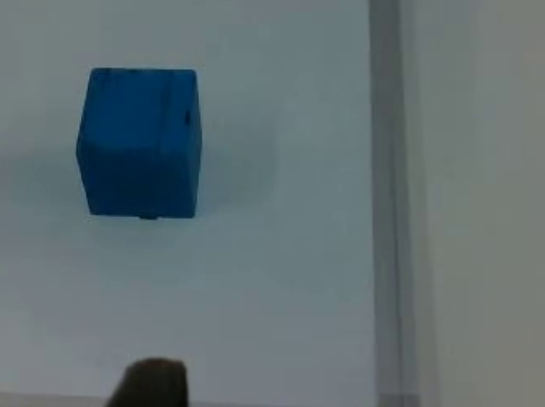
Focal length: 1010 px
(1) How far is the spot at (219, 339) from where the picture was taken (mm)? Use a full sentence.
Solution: Seen from the camera, the spot at (219, 339) lies at a depth of 429 mm.
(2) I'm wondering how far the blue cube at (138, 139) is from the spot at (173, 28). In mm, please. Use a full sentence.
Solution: Measured point to point, the spot at (173, 28) and the blue cube at (138, 139) are 134 mm apart.
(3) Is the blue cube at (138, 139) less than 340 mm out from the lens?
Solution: no
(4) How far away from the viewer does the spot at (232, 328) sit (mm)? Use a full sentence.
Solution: From the viewpoint of this photo, the spot at (232, 328) is 432 mm away.
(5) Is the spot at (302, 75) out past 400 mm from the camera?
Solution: yes
